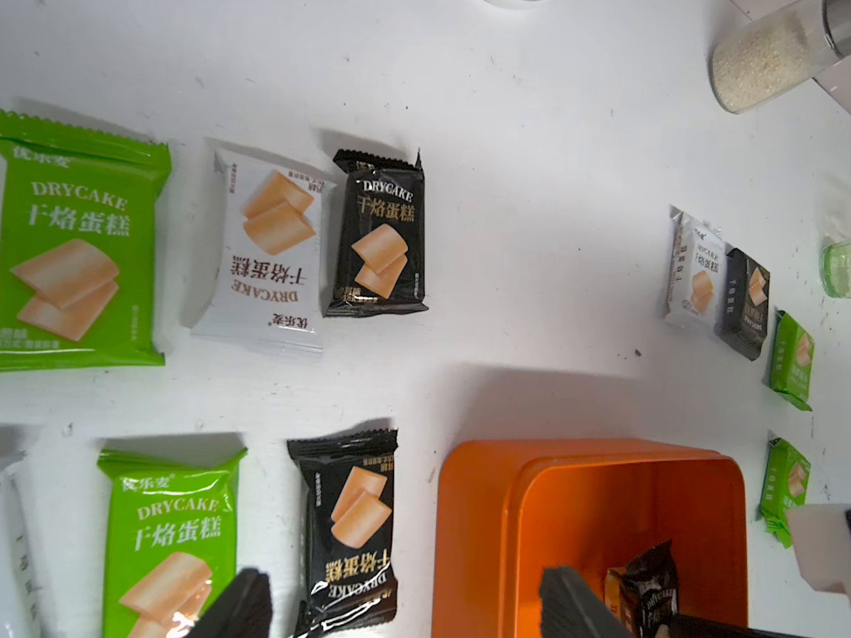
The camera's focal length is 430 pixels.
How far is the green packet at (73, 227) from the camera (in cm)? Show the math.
Physical span ~ 8.0 cm
Endpoints: (70, 367), (76, 127)
Span in the image = sqrt((76 - 70)**2 + (367 - 127)**2) = 240 px
Distance = focal length * physical span / span in the image = 430 * 8.0 / 240 = 14.3 cm
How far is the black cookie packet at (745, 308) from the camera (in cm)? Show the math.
Physical span ~ 7.7 cm
Endpoints: (740, 352), (751, 258)
Span in the image = sqrt((751 - 740)**2 + (352 - 258)**2) = 95 px
Distance = focal length * physical span / span in the image = 430 * 7.7 / 95 = 34.9 cm
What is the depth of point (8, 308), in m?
0.14
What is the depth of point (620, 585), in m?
0.27
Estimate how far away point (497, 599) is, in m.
0.18
